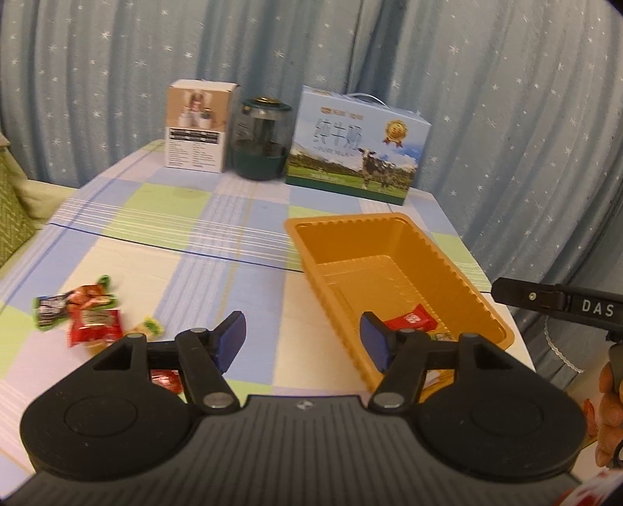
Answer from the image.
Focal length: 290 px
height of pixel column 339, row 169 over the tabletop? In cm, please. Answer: 5.5
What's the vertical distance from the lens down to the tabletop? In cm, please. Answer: 27.4
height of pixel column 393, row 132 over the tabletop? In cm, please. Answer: 16.0
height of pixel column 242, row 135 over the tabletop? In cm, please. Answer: 9.3
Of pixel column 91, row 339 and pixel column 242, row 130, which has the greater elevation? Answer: pixel column 242, row 130
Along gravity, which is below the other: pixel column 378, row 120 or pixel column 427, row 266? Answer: pixel column 427, row 266
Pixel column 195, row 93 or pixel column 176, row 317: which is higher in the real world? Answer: pixel column 195, row 93
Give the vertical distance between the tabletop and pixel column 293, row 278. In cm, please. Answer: 0.0
